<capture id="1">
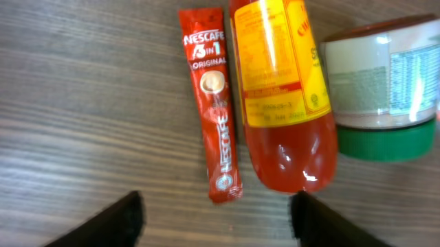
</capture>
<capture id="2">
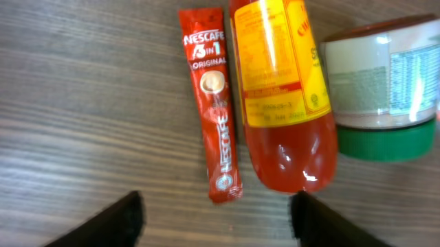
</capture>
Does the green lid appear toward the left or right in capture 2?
right
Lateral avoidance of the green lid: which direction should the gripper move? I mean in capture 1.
left
